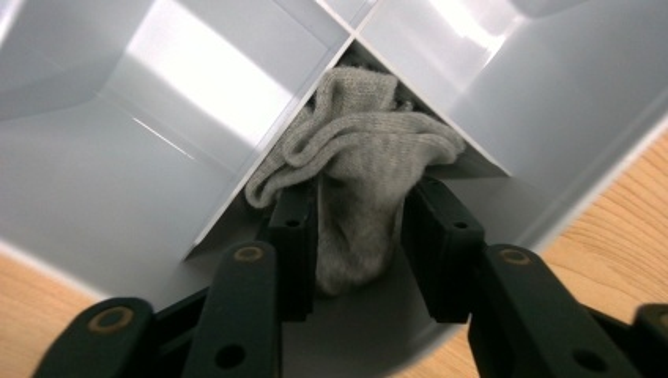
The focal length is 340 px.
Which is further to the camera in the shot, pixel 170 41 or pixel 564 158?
pixel 170 41

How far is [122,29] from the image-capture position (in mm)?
116

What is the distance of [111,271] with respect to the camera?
8.1 cm

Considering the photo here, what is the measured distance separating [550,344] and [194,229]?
0.098 metres

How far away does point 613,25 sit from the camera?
10.2 cm

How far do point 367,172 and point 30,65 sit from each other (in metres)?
0.092

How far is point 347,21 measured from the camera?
0.429 feet

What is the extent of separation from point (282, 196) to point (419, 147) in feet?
0.122

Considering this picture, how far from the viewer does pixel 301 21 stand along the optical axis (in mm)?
130

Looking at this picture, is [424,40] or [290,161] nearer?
[290,161]

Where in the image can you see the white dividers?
(235, 197)

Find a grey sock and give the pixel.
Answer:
[358,181]

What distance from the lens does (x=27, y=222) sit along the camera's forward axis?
75 millimetres

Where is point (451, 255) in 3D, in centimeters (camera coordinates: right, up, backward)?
(2.5, -1.4, -7.3)

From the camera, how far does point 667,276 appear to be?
19.0 cm

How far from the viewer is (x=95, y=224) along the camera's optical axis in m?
0.087

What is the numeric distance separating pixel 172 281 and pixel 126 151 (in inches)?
2.10

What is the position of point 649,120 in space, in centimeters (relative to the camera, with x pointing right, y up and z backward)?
(7.1, 1.5, -7.6)
